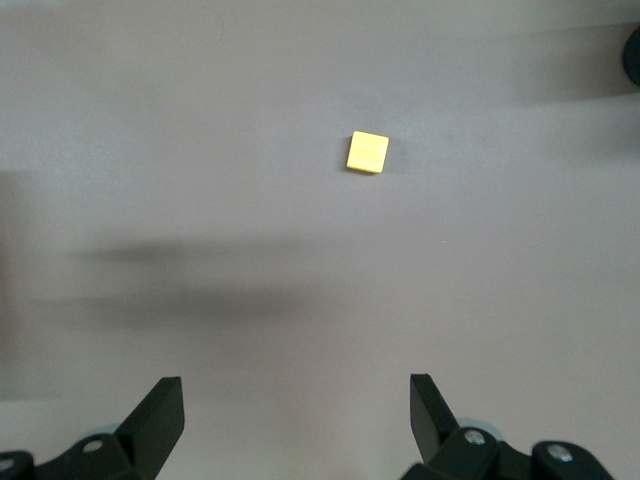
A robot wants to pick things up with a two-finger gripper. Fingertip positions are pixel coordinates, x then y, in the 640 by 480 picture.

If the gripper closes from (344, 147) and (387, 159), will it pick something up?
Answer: Yes

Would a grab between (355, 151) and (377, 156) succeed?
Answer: No

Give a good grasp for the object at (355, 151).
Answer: [[342, 148], [389, 158]]

